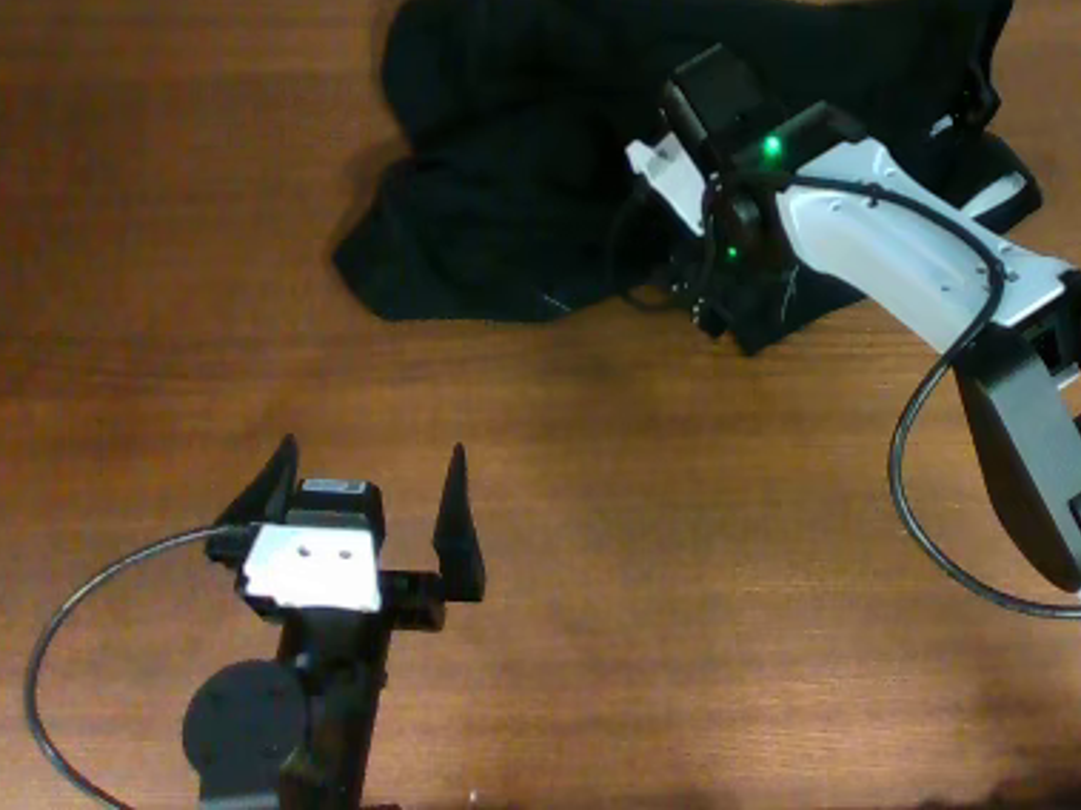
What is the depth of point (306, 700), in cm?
59.3
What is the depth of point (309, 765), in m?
0.60
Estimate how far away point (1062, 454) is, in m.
0.54
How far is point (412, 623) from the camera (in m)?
0.73
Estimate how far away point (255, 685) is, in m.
0.60
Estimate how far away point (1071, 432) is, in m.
0.54
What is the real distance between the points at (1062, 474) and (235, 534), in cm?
43.9
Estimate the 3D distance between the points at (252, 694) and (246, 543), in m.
0.12
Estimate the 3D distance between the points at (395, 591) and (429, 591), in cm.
1.9
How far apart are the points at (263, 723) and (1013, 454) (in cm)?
35.6
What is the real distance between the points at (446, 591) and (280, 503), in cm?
11.0
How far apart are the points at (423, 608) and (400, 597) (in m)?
0.02
